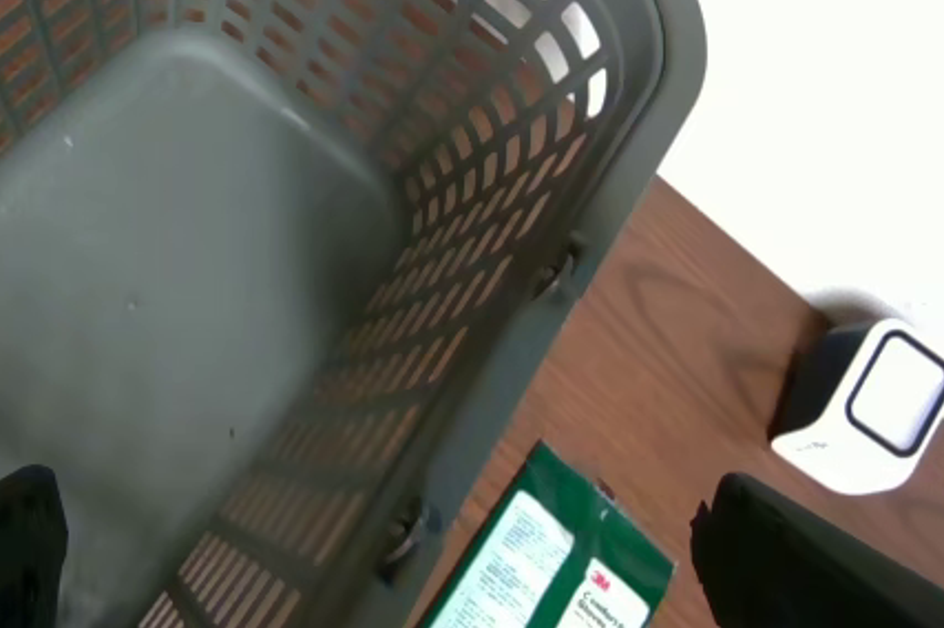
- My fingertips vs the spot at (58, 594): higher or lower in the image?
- higher
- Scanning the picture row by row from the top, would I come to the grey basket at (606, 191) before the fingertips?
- yes
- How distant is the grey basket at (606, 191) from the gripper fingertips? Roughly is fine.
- 0.18 m
